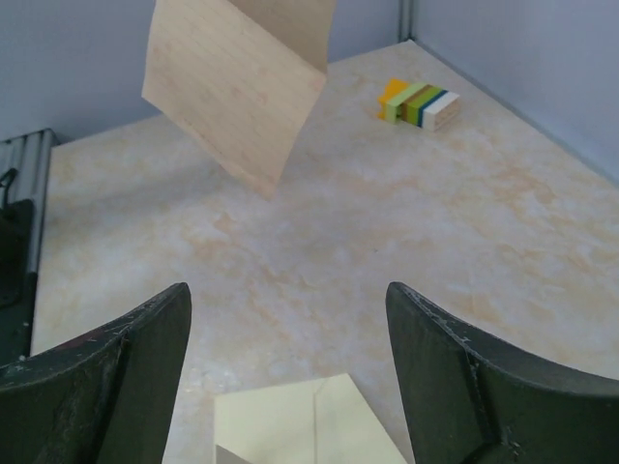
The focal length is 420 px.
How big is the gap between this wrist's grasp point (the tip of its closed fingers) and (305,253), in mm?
347

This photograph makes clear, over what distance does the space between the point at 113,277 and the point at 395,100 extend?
46.7cm

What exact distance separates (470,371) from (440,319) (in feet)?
0.089

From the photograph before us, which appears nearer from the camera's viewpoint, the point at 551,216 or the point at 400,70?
the point at 551,216

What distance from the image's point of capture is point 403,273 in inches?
18.20

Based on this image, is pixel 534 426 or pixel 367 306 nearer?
pixel 534 426

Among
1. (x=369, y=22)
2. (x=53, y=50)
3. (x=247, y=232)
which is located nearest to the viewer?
(x=247, y=232)

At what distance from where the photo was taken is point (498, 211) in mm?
508

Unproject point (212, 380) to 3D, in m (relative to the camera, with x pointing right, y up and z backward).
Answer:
(-0.094, -0.144, -0.402)

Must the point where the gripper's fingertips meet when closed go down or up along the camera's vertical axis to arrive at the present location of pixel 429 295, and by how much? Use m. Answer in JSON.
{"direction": "down", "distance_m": 0.045}

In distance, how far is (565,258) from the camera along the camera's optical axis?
1.481ft

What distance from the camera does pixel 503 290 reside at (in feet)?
1.425

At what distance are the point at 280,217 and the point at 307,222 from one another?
3.7cm

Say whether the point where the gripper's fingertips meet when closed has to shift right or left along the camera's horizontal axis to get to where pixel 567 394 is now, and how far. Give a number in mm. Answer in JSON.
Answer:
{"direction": "right", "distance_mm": 40}

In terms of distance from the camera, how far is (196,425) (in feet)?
1.228

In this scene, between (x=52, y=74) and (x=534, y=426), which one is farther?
(x=52, y=74)

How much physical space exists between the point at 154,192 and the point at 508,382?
59.9 centimetres

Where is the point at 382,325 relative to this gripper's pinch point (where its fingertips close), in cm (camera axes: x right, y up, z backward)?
(8.1, -7.3, -27.4)

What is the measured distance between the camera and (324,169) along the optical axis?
0.593 m

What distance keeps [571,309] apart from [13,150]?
2.837 ft

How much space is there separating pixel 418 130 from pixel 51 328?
1.806 ft

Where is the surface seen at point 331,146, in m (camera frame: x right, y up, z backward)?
(0.032, 0.128, -0.628)

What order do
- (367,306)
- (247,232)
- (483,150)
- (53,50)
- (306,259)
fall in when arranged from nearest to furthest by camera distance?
(367,306) < (306,259) < (247,232) < (483,150) < (53,50)

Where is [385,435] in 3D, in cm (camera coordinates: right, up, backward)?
(6.3, -16.9, -34.6)

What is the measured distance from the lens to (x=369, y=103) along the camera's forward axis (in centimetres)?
69.4

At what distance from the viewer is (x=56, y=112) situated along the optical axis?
74.5 cm

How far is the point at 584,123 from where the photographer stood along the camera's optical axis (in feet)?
1.846
